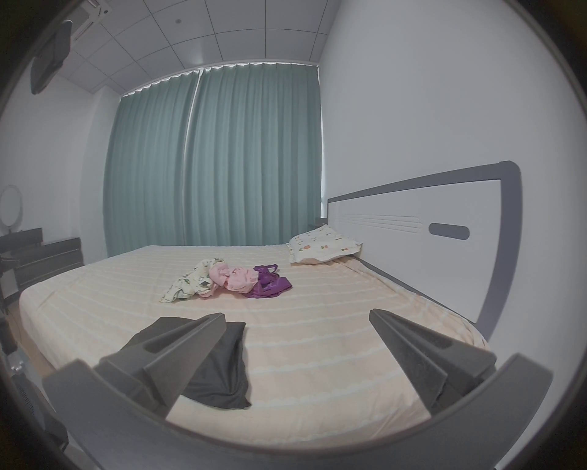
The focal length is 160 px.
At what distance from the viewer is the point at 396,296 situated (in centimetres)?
52.9

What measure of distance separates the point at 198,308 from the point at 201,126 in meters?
2.140

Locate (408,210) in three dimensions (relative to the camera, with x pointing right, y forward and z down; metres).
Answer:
(0.467, 0.552, -0.099)

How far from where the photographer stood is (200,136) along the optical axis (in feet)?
5.264

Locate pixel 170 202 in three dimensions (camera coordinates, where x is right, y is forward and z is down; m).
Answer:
(-1.545, 1.671, -0.414)

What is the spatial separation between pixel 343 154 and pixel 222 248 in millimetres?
1355

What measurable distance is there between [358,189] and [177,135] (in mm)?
2243

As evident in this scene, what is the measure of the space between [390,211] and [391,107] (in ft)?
1.741

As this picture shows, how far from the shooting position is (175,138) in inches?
61.22

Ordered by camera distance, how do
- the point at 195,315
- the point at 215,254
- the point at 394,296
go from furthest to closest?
the point at 215,254, the point at 394,296, the point at 195,315

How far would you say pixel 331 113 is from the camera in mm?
1405

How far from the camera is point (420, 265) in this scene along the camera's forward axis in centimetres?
48.7

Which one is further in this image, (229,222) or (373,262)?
(229,222)

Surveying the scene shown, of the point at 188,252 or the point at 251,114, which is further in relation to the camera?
the point at 251,114

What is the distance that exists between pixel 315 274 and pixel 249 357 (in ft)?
1.800

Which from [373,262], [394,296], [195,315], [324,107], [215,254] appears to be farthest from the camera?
[324,107]

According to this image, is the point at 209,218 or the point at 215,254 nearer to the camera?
the point at 215,254

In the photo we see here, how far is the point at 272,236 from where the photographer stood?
1.900m

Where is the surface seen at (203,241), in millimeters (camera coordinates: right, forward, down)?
(-1108, 1804, 77)

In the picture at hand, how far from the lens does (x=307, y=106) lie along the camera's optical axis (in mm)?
1699

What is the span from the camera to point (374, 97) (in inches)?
26.84

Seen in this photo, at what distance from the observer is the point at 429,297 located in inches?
17.01

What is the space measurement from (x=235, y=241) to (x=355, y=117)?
5.667 feet
